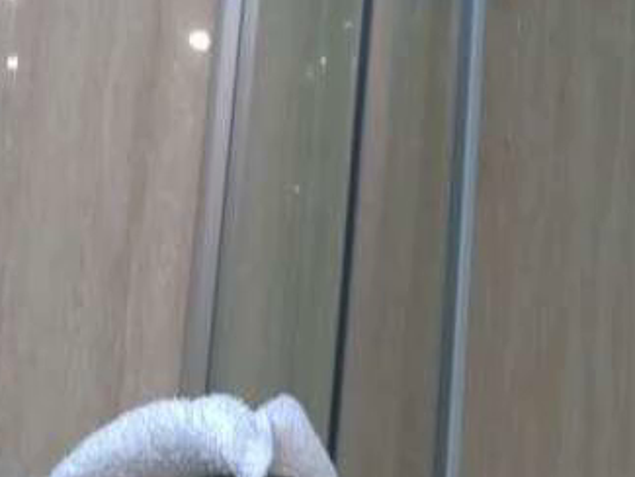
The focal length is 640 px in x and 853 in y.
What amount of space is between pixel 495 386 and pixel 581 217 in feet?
0.907

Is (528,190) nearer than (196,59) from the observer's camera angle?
No

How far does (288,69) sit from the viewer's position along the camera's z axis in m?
0.944

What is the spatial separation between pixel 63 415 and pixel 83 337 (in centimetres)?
8.0

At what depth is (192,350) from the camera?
0.827 metres

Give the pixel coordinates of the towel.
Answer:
[147,464]

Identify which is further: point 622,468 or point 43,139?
point 622,468

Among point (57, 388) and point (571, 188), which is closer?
point (57, 388)

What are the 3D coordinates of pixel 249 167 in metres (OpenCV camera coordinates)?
(-0.099, -0.076, 0.893)

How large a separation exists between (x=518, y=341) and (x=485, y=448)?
144 millimetres

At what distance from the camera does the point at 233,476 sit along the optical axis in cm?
19.2

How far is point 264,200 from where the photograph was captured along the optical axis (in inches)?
35.71

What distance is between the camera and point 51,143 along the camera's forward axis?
79.9cm

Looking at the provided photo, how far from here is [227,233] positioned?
862mm

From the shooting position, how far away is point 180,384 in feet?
2.739

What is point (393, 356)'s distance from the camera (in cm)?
48.4

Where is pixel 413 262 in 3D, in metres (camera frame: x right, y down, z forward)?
(0.068, 0.014, 0.488)

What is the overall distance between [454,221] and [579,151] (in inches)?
31.16
